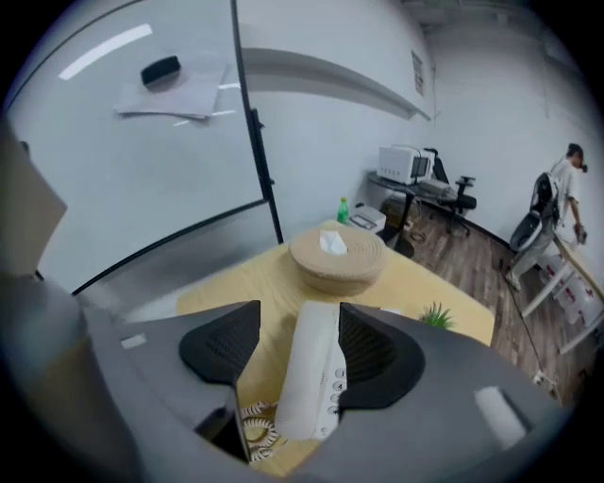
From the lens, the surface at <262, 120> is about 24.5 inches away.
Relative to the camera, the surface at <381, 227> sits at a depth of 36.8 inches.
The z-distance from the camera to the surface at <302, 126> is 29.5 inches.
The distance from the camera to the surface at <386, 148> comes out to 35.7 inches.
